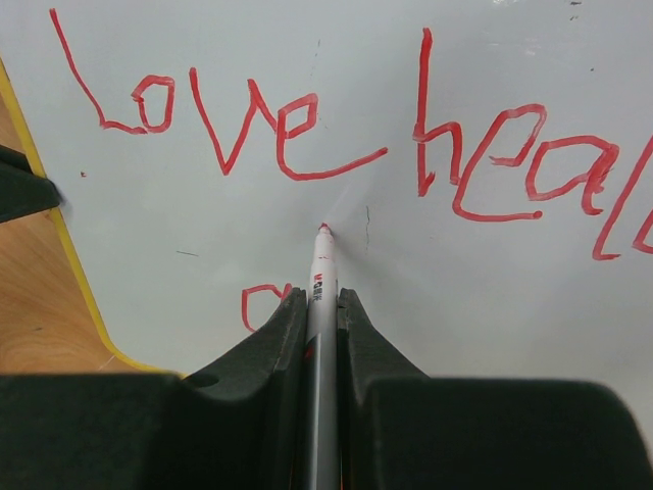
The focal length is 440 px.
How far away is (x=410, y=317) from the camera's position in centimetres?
20.7

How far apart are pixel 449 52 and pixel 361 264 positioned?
0.309 ft

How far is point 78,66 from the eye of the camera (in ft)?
0.556

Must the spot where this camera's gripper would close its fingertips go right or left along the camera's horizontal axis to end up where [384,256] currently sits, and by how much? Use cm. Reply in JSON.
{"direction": "right", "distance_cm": 2.5}

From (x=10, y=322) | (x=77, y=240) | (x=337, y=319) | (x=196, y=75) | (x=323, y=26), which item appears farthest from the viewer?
(x=10, y=322)

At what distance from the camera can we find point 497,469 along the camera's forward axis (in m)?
0.030

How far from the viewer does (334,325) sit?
0.119 m

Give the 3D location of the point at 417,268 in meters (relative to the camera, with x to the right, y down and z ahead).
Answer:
(0.040, 0.010, 0.189)

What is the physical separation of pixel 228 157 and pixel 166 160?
28 mm

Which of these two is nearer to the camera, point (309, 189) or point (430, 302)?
point (309, 189)

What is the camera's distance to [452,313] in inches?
7.86

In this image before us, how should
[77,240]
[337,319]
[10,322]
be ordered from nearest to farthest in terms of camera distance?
[337,319] → [77,240] → [10,322]

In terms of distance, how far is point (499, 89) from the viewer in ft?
0.453

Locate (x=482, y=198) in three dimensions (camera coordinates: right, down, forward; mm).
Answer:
(58, -17, 162)

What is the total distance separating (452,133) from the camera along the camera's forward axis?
15.1cm

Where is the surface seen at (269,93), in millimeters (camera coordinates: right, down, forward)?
(-20, -54, 158)

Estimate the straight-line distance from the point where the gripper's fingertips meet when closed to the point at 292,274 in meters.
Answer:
0.061

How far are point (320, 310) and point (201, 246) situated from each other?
106mm

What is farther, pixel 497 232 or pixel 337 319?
pixel 497 232

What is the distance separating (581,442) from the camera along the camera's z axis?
30 millimetres

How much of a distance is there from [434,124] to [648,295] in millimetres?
112

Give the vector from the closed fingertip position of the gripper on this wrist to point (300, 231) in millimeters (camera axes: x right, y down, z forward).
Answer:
(-11, -25, 42)

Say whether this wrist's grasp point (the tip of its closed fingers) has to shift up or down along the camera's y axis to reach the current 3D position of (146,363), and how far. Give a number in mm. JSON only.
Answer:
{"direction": "down", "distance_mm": 57}

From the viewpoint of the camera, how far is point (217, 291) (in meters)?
0.227

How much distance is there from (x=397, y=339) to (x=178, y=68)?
0.505 feet

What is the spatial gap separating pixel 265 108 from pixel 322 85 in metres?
0.024

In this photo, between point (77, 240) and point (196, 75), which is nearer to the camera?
point (196, 75)
